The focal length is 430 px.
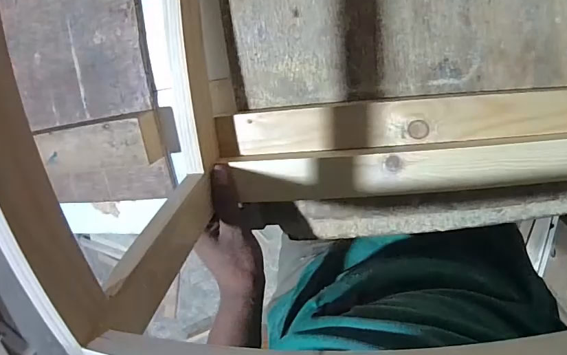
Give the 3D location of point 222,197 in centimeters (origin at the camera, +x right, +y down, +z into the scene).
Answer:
(-5.6, 1.9, 38.7)

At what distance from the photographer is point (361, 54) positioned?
363mm

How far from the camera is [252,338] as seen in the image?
399 millimetres

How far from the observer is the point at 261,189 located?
0.392 meters

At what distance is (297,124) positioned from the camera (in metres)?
0.383

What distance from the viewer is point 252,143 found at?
39.8 centimetres

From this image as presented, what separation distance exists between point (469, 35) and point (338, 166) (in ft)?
0.533

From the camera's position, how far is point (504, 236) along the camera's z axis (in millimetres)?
460

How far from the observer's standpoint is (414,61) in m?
0.352

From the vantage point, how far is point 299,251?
0.617 m

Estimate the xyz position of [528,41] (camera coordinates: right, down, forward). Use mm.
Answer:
(213, -119, 318)

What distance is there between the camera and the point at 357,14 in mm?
350

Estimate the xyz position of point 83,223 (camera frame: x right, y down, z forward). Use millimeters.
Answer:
(-254, 61, 497)
